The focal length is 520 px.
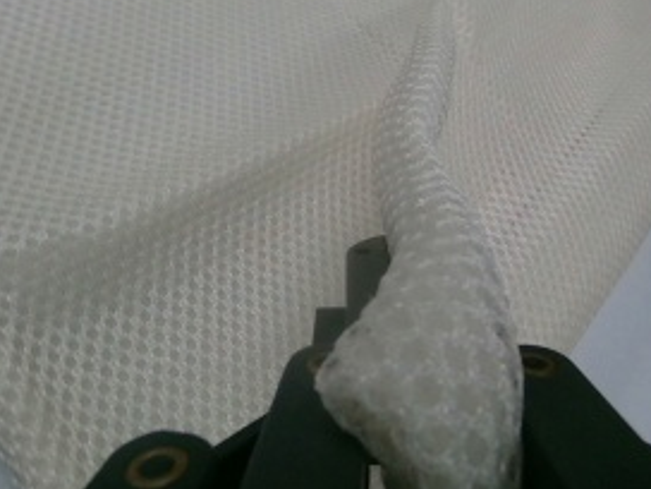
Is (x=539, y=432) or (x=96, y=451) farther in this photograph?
(x=96, y=451)

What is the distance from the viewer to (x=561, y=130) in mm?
232

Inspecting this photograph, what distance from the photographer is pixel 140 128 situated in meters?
0.176

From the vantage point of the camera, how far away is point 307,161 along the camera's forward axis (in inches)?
7.41

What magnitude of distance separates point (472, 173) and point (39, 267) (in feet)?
0.513

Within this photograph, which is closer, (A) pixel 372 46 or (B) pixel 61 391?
(B) pixel 61 391

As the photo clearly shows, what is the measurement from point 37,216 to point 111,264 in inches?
0.90

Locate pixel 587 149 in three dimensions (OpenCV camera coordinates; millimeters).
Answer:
(119, -43, 228)

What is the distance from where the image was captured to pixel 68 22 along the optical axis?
185mm

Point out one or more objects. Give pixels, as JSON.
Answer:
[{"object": "mesh", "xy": [432, 370]}]

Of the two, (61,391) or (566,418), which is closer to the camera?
(566,418)

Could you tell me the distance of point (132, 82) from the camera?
0.184 metres

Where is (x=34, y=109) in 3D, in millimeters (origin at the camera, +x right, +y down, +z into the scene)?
(-92, -43, 168)

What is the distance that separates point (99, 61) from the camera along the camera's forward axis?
0.183m

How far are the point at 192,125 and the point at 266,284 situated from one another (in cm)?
6.3

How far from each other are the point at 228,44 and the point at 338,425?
0.179 meters

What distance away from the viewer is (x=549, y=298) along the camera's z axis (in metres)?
0.183

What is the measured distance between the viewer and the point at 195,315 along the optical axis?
0.483 ft
